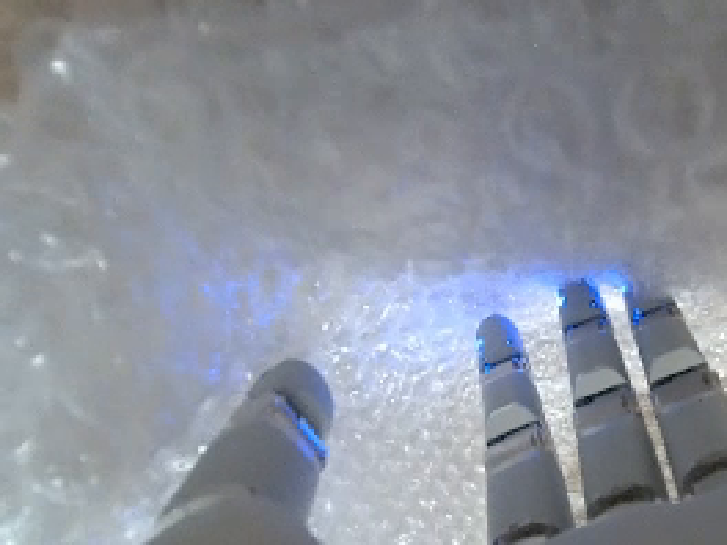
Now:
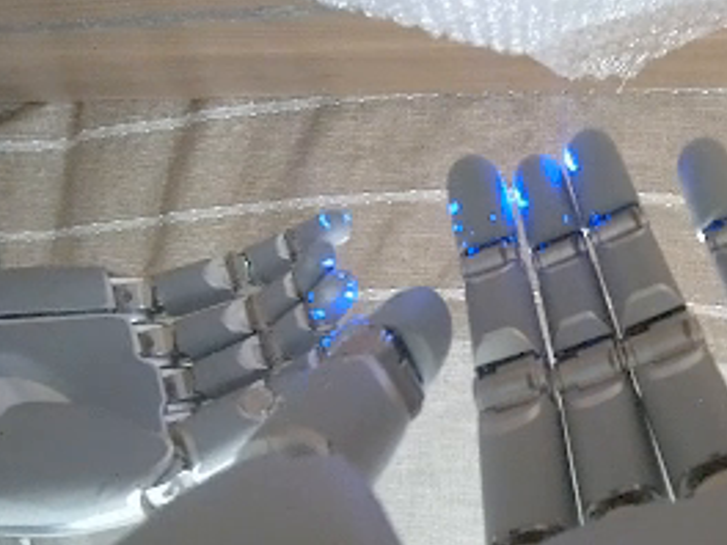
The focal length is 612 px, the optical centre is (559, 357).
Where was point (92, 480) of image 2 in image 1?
out of view
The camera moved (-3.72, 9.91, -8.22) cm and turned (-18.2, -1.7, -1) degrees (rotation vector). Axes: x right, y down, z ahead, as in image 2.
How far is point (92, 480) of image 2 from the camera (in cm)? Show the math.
Match in image 1: out of view, so can't triangulate
Estimated depth ≈ 20.8 cm
